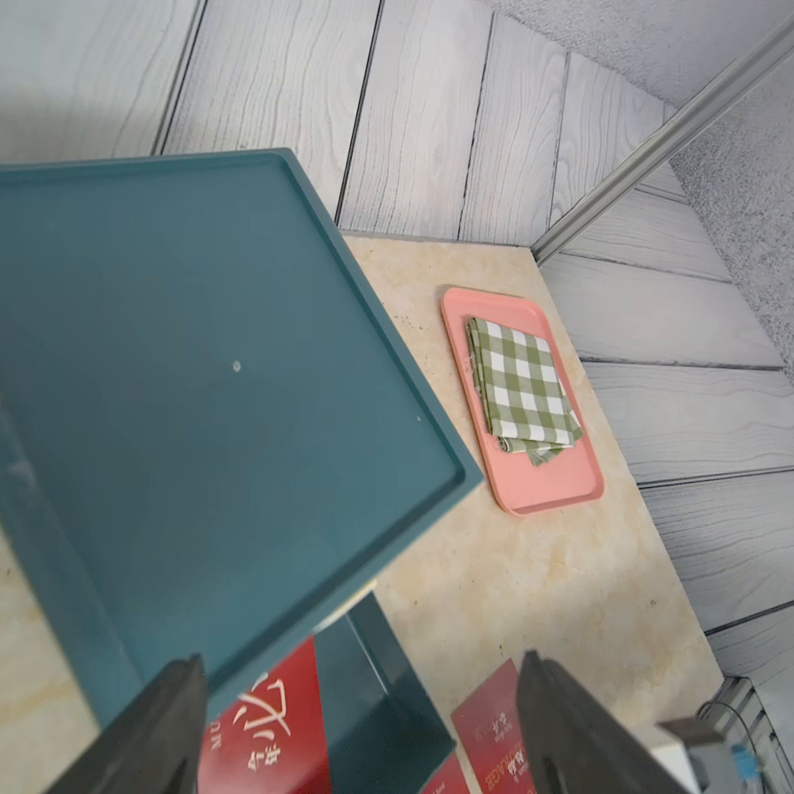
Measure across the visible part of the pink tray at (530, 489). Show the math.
Real size: about 29.9 cm
Edges: (493, 294), (553, 508)
Size in pixels = sqrt((553 - 493)^2 + (508 - 294)^2) = 222 px
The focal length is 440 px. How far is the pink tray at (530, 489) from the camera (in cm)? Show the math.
Distance from the camera = focal length * real size / size in pixels = 440 * 29.9 / 222 = 59.3 cm
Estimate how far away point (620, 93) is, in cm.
56.3
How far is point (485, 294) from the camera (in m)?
0.645
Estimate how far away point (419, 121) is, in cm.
50.6
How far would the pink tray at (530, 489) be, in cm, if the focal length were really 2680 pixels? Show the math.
Distance from the camera = focal length * real size / size in pixels = 2680 * 29.9 / 222 = 361.0 cm
